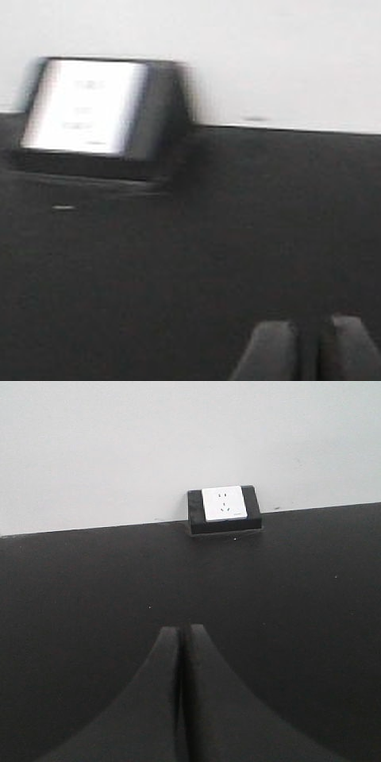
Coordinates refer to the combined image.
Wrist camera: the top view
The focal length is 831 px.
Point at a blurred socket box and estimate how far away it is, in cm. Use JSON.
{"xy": [93, 114], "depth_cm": 72.9}
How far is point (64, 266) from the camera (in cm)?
64.0
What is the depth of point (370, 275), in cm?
58.2
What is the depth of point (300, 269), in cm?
59.8
